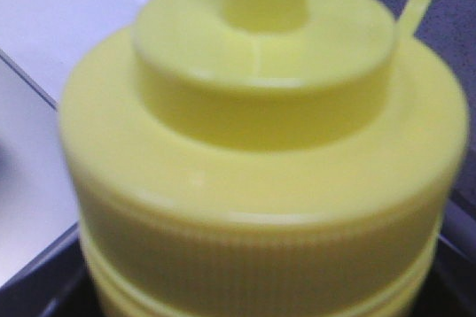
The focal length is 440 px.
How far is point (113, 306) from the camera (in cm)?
7.0
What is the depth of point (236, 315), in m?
0.06
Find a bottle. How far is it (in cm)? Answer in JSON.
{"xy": [264, 140], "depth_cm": 6.0}
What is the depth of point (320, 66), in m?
0.06
